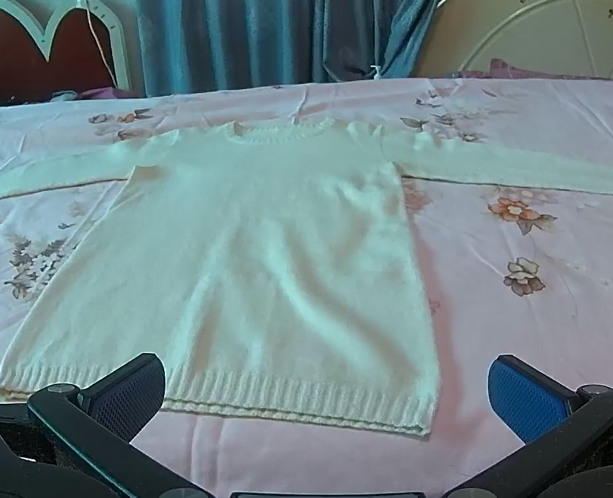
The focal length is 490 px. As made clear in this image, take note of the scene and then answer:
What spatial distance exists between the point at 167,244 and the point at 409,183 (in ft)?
0.970

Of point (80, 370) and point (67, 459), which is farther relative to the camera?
point (80, 370)

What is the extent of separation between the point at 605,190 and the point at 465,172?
188 millimetres

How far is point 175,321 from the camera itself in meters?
0.395

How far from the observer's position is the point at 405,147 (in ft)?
2.231

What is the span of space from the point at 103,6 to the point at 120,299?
73.58 inches

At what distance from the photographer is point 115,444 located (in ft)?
0.237

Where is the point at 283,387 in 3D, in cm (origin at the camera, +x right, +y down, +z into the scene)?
(-1.6, 9.6, 33.0)

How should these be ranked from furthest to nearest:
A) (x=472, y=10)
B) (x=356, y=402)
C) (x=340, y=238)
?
(x=472, y=10) > (x=340, y=238) > (x=356, y=402)

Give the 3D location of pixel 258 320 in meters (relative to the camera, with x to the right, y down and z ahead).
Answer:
(-0.039, 0.057, 0.389)

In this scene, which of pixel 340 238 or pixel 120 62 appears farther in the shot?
pixel 120 62

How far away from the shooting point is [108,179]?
0.646m

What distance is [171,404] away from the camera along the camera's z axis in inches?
12.71

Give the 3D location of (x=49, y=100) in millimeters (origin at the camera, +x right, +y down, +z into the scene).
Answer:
(-1195, -676, 1973)

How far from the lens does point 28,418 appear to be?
0.081 m

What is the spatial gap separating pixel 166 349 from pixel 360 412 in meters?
0.157

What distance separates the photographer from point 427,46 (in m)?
1.846

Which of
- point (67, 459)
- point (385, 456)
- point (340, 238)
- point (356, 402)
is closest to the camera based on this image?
point (67, 459)

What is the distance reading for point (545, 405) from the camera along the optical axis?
0.097 m

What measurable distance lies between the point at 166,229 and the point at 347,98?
0.478 meters

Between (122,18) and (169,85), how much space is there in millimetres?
380

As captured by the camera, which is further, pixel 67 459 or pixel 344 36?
pixel 344 36

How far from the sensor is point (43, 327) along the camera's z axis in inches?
15.50
